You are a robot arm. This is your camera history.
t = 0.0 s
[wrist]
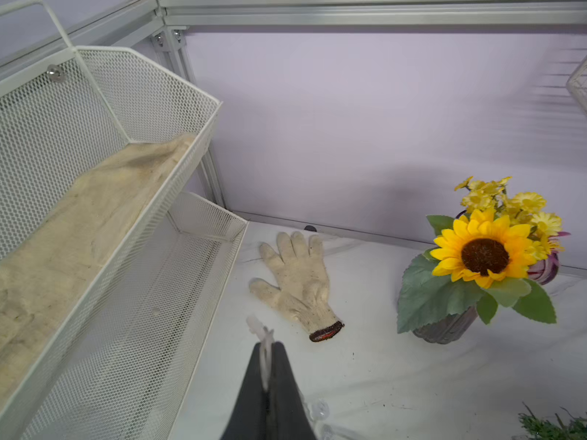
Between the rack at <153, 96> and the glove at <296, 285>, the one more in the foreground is the rack.
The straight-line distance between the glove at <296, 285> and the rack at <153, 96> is 38 centimetres.
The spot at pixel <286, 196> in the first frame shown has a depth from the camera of 56 centimetres.
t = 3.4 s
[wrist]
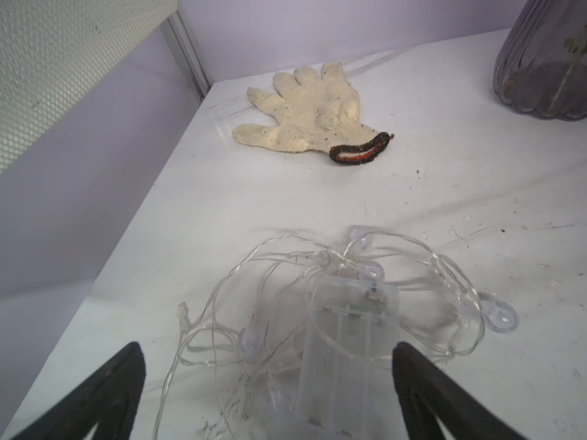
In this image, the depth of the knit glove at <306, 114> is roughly 30 centimetres.
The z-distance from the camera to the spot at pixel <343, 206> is 22 centimetres.
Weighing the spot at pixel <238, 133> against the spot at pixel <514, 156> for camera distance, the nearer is the spot at pixel <514, 156>.
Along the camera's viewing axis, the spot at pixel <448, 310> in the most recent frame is 16 centimetres out.
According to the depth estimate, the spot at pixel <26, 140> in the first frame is 18 centimetres from the camera.
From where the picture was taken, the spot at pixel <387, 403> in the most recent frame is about 14 centimetres away.
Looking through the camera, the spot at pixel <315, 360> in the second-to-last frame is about 42 centimetres away.
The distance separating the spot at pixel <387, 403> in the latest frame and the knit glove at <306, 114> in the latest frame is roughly 27 centimetres.
